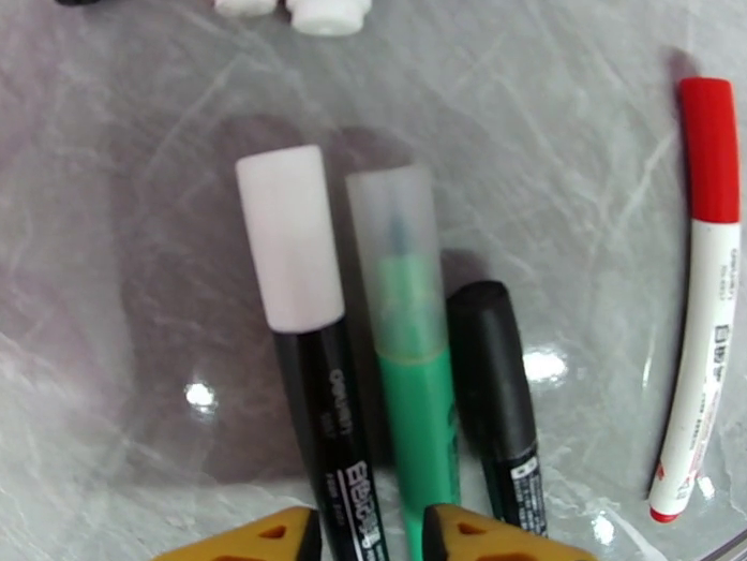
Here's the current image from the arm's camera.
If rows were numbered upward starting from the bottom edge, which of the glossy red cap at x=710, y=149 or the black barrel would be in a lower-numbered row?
The black barrel.

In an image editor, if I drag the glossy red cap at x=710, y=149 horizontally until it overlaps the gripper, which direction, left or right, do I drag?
Left.

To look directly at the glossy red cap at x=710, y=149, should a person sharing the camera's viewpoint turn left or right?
Right.

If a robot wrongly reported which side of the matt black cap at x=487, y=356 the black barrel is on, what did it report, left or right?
Right.

